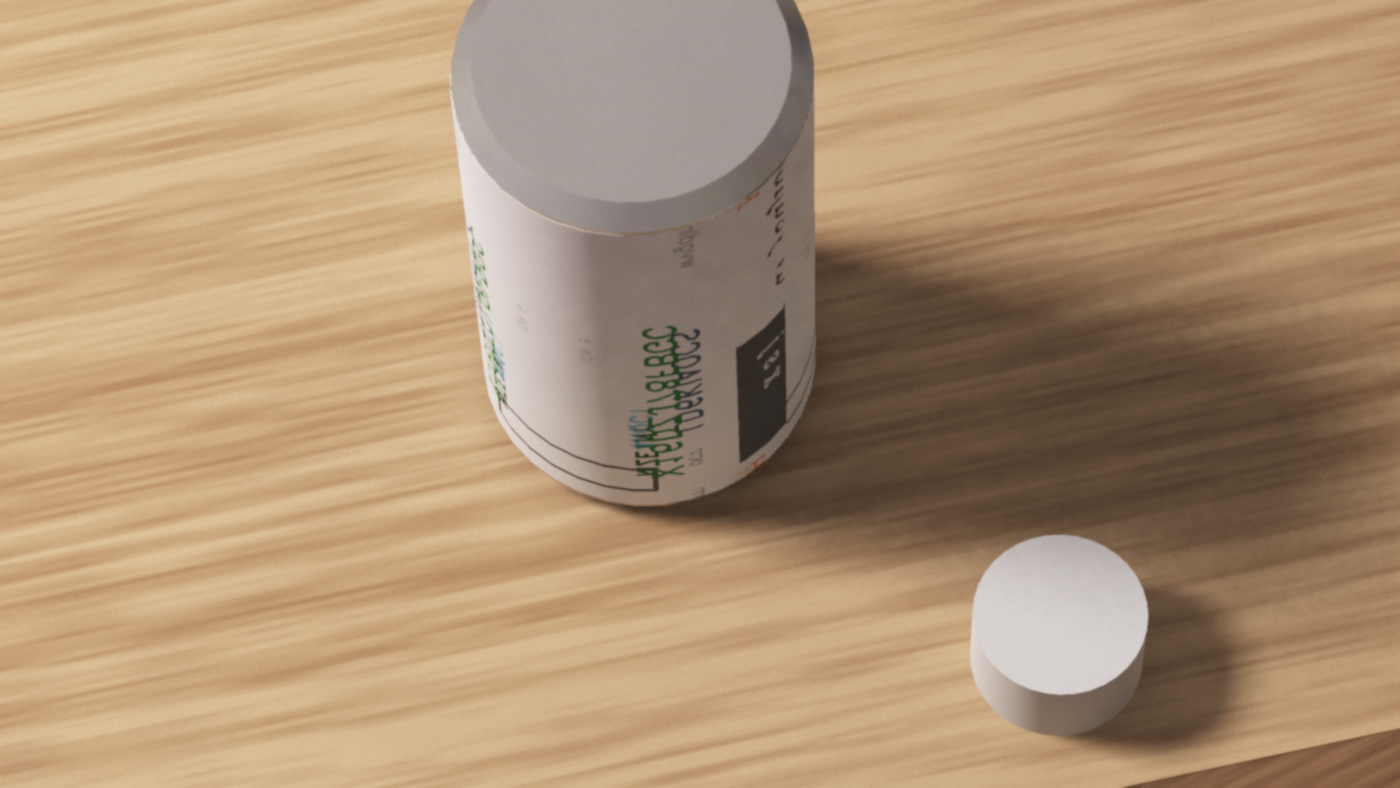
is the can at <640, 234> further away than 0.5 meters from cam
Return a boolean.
True

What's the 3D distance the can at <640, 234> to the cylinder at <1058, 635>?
0.129 meters.

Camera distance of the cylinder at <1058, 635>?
1.078 meters.

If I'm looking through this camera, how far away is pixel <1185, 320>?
1.130 meters.

